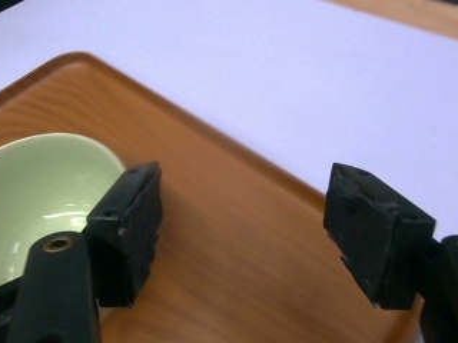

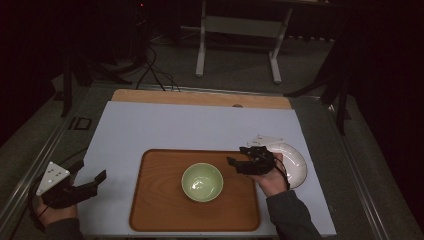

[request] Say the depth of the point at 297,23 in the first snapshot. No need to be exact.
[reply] approx. 0.34 m
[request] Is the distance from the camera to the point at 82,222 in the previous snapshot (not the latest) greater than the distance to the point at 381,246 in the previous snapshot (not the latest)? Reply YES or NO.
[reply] YES
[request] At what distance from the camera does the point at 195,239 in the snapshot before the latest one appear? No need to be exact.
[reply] approx. 0.21 m
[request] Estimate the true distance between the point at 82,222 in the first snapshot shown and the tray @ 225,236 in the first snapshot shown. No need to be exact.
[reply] approx. 0.09 m
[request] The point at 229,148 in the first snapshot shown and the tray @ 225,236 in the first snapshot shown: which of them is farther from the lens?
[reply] the point at 229,148 in the first snapshot shown
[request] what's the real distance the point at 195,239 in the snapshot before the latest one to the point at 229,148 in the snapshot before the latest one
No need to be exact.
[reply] approx. 0.08 m
